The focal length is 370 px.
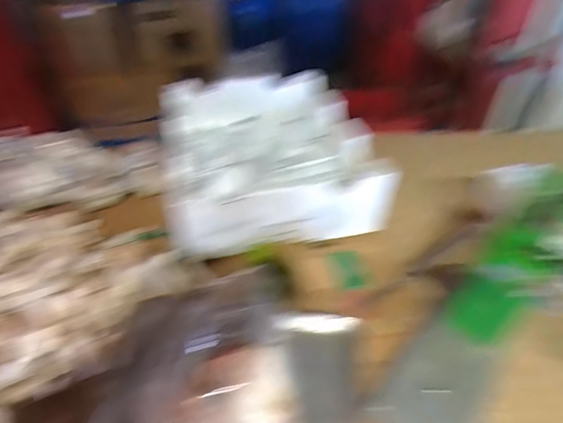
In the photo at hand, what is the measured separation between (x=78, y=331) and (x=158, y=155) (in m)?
0.47

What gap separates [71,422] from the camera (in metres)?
0.54

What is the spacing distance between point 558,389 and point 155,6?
2616 millimetres

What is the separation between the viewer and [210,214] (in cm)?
69.3

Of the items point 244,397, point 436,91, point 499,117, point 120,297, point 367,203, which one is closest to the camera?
point 244,397

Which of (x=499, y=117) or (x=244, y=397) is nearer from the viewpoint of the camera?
(x=244, y=397)

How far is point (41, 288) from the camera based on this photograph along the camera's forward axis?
583 millimetres

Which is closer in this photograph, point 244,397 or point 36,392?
point 244,397

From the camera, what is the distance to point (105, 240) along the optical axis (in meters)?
0.77

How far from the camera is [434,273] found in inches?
29.71

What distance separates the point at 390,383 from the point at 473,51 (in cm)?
166.6

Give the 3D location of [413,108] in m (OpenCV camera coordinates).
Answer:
(0.708, -0.551, 1.967)

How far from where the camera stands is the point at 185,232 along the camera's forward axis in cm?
70.7

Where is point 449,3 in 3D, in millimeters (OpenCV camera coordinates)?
(939, -1160, 2050)

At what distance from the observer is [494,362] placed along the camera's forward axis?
605mm

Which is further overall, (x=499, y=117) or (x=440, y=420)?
(x=499, y=117)

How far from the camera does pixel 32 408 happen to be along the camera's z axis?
54.6cm

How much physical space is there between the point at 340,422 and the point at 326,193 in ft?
1.37

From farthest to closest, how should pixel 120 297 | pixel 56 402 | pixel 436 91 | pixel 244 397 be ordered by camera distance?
pixel 436 91, pixel 120 297, pixel 56 402, pixel 244 397

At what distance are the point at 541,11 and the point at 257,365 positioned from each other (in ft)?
5.91

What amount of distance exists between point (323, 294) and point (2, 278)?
1.825 ft

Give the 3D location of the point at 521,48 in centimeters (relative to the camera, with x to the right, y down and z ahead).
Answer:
(102.9, -69.5, 157.3)

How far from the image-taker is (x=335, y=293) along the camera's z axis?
726mm
